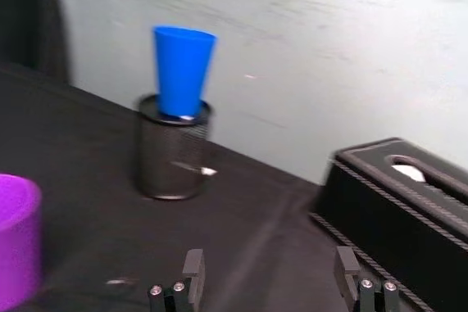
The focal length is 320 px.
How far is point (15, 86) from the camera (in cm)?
55.5
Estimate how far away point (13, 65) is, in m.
0.635
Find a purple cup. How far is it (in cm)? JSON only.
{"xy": [8, 241], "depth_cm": 18.8}
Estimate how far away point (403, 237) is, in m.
0.290
